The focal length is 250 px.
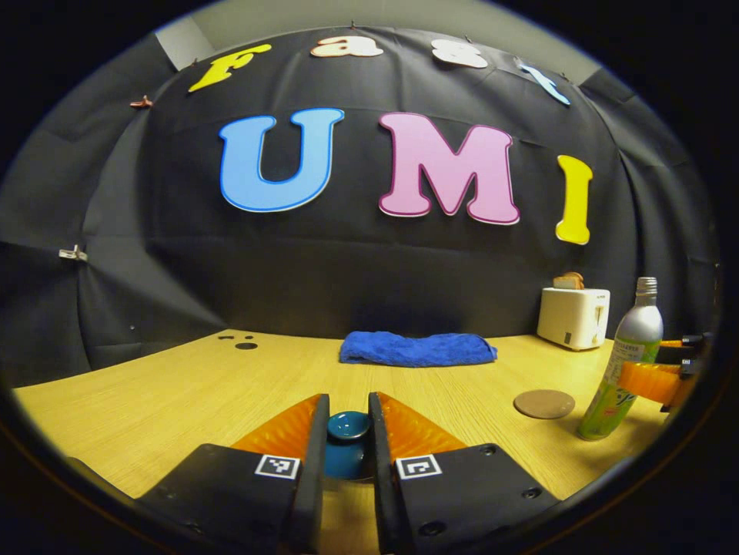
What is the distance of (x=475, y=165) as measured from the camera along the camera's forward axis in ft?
1.694

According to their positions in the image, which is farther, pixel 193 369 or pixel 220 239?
pixel 220 239

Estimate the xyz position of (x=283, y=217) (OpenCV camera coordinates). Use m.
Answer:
(-0.200, -0.161, 0.540)

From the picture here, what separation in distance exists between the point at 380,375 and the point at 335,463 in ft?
1.093

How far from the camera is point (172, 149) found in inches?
17.79

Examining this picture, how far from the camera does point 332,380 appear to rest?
1.221 feet

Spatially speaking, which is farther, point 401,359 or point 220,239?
point 220,239

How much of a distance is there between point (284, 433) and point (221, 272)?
60.7 centimetres

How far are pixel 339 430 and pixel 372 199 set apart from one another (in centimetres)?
52.8

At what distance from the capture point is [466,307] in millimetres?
610

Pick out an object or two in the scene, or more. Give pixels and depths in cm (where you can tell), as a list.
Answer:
- bottle (626, 362)
- wooden table (181, 393): 22.6 cm
- folded blue towel (418, 348): 51.5 cm
- teal teacup lid (348, 428): 10.4 cm
- white toaster (573, 316)
- round brown coaster (543, 404)

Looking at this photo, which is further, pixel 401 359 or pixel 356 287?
pixel 356 287

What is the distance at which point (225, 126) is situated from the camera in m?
0.460

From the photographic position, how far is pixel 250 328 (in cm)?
63.4

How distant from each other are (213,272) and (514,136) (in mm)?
957

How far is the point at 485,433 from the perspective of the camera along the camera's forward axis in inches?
7.33

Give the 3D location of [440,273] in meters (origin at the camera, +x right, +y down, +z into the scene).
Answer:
(0.175, -0.012, 0.588)

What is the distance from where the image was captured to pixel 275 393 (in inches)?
11.71
